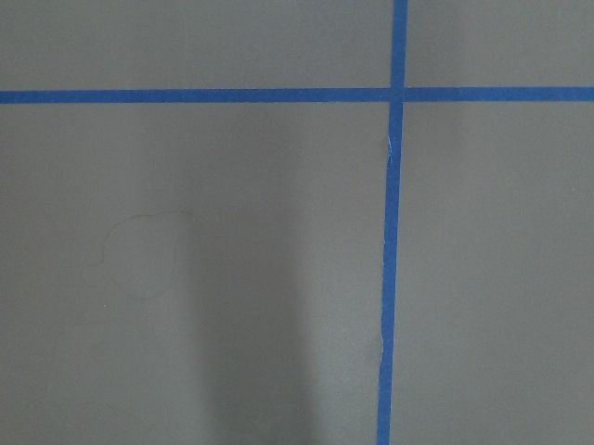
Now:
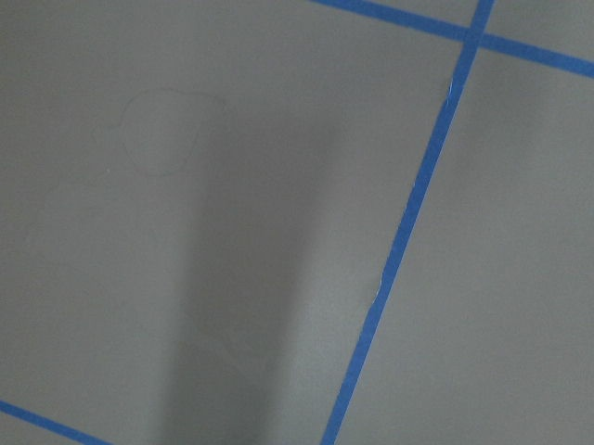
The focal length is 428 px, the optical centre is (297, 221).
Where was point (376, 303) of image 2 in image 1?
[384, 359]
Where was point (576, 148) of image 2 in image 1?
[522, 166]
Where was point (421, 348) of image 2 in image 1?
[439, 388]
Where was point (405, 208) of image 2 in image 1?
[383, 264]
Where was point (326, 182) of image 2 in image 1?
[303, 260]
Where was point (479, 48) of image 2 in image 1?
[405, 103]
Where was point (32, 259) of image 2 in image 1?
[54, 406]
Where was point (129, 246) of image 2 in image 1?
[140, 369]
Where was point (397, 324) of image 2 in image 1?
[410, 373]
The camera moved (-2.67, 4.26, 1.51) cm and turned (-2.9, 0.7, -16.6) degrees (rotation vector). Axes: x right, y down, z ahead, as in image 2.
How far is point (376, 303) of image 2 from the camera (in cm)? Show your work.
In image 1: (384, 359)
Lens distortion: small
Without the rotation = (384, 359) rotated by (2.9, -0.7, 16.6) degrees = (338, 353)
Parallax in y = 353 - 303 = 50 px
Pixels from centre = 353 - 221 = 132 px
Depth = (focal length * move down - pixels from centre * move ahead) / parallax = (428 * 4.26 - 132 * 1.51) / 50 = (1823.28 - 199.32) / 50 = 1623.96 / 50 = 32.5 cm
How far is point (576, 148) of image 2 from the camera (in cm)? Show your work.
In image 1: (522, 166)
Lens distortion: small
Without the rotation = (522, 166) rotated by (2.9, -0.7, 16.6) degrees = (526, 210)
Parallax in y = 210 - 148 = 62 px
Pixels from centre = 210 - 221 = -11 px
Depth = (focal length * move down - pixels from centre * move ahead) / parallax = (428 * 4.26 - (-11) * 1.51) / 62 = (1823.28 - (-16.61)) / 62 = 1839.89 / 62 = 29.7 cm
